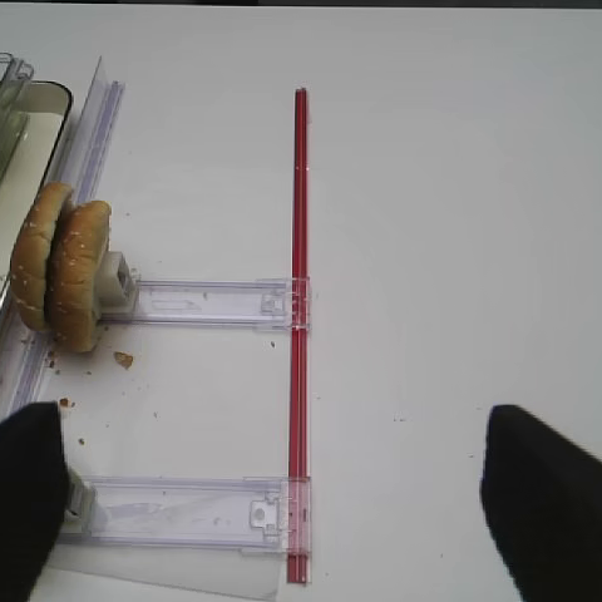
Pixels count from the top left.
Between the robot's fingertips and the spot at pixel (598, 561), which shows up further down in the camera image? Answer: the spot at pixel (598, 561)
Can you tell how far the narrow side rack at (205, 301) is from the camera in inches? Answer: 16.1
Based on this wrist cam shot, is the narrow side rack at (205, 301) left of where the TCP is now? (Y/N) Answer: Y
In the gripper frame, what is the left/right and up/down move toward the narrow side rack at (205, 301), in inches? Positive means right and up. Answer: -1.8, -3.5
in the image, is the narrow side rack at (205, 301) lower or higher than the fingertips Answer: higher
